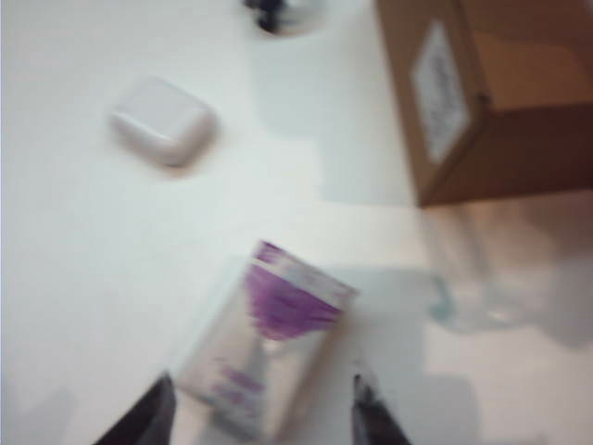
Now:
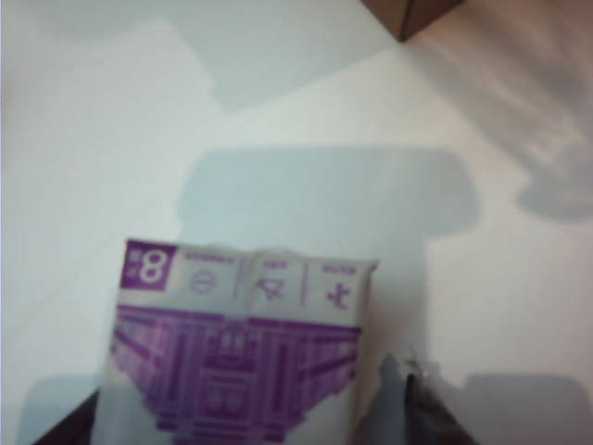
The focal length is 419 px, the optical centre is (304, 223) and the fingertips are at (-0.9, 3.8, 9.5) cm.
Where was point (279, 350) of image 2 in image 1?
[301, 304]
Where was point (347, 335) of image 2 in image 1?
[331, 309]
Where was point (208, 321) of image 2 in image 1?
[285, 283]
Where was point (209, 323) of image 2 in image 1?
[285, 284]
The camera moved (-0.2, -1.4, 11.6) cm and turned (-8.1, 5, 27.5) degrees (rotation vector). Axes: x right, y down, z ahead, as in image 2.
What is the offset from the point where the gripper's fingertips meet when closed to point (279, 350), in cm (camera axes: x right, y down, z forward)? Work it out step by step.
In image 1: (301, 304)
Lens distortion: small
Corrected for the turn = (301, 304) rotated by (8.1, -5, -27.5) degrees = (289, 247)
Shift in y = 247 - 350 = -103 px
Pixels from centre = 247 - 223 = 24 px
Depth = (focal length * move down - pixels from centre * move ahead) / shift = (419 * (-1.4) - 24 * 11.6) / (-103) = (-586.6 - 278.4) / (-103) = -865 / (-103) = 8.4 cm
Right of the camera = (x - centre x) * depth / focal length = (279 - 304) * 8.4 / 419 = -0.5 cm
Down from the camera = (y - centre y) * depth / focal length = (350 - 223) * 8.4 / 419 = 2.5 cm
From the fingertips = (right, down, depth) - fingertips = (-0.5, 2.5, 8.4) - (-0.9, 3.8, 9.5) = (0.4, -1.3, -1.1) cm
Between the fingers? maybe
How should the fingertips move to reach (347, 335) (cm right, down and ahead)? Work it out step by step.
In image 1: (331, 309)
Lens distortion: small
Corrected for the turn = (331, 309) rotated by (8.1, -5, -27.5) degrees = (318, 237)
Shift in y = 237 - 335 = -98 px
Pixels from centre = 237 - 223 = 14 px
Depth = (focal length * move down - pixels from centre * move ahead) / shift = (419 * (-1.4) - 14 * 11.6) / (-98) = (-586.6 - 162.4) / (-98) = -749 / (-98) = 7.6 cm
Right of the camera = (x - centre x) * depth / focal length = (347 - 304) * 7.6 / 419 = 0.8 cm
Down from the camera = (y - centre y) * depth / focal length = (335 - 223) * 7.6 / 419 = 2.0 cm
From the fingertips = (right, down, depth) - fingertips = (0.8, 2.0, 7.6) - (-0.9, 3.8, 9.5) = (1.7, -1.8, -1.9) cm
Between the fingers? no
